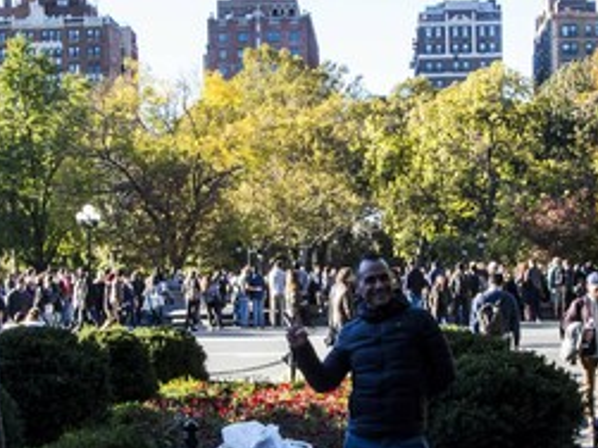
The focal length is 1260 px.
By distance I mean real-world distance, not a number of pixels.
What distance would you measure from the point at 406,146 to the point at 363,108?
14.5 ft

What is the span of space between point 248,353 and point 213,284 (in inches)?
410

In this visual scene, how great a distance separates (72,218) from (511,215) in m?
18.3

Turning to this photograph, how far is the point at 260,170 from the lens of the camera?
1965 inches

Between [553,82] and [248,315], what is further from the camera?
[553,82]

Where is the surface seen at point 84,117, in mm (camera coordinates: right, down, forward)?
(-8323, -4093, 49163)

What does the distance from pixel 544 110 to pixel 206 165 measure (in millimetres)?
13874

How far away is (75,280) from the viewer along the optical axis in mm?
38557

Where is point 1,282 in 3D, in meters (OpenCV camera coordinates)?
(-10.74, 2.11, 45.22)

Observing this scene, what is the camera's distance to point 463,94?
47475 mm

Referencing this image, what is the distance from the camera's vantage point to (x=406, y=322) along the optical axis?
6.62 metres

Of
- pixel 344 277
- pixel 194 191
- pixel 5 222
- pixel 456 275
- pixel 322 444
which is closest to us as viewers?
pixel 322 444

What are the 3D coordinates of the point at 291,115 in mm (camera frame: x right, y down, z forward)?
(-301, -4512, 53042)

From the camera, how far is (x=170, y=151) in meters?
47.2

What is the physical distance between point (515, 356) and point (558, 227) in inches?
1581

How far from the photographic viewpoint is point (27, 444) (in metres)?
11.4

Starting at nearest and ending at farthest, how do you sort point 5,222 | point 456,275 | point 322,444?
point 322,444
point 456,275
point 5,222

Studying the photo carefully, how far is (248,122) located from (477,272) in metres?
18.0

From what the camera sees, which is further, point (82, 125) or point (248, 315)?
point (82, 125)

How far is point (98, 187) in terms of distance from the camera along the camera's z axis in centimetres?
4779

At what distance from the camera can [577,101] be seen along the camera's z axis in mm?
54861

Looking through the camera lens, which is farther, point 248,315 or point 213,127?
point 213,127

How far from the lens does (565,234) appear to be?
48017mm
